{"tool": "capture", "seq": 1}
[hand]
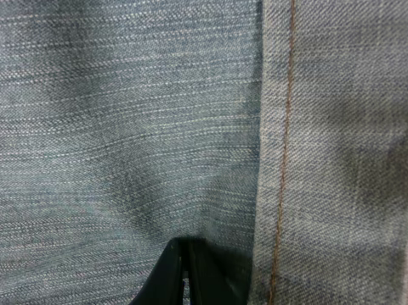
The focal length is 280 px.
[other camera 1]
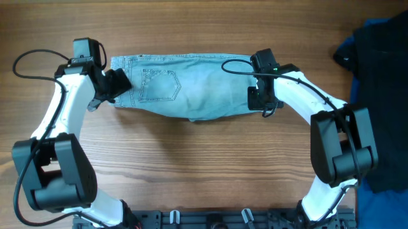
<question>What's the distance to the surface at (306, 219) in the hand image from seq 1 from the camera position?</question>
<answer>91 mm</answer>
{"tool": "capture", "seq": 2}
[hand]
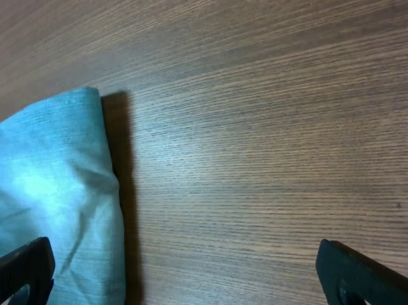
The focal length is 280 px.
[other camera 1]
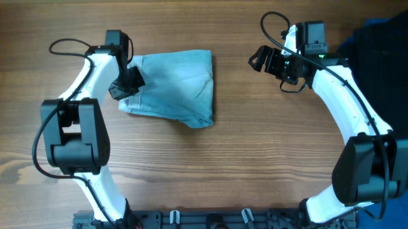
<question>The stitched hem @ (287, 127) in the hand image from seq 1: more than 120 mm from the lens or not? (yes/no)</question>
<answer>no</answer>
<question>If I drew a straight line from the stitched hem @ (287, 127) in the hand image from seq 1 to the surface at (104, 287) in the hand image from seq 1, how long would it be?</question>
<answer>86 mm</answer>
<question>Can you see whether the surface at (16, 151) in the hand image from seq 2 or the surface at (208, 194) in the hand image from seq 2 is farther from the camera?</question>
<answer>the surface at (16, 151) in the hand image from seq 2</answer>
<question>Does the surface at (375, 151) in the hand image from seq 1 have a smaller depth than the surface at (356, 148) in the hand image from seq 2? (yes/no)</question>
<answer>yes</answer>
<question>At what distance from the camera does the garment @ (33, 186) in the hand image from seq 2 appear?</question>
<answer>280 mm</answer>
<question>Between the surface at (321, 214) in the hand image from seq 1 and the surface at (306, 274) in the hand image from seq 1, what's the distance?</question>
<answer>21 mm</answer>
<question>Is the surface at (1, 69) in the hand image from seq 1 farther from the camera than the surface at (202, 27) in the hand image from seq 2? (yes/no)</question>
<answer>no</answer>
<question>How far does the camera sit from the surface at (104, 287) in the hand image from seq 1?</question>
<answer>100 mm</answer>
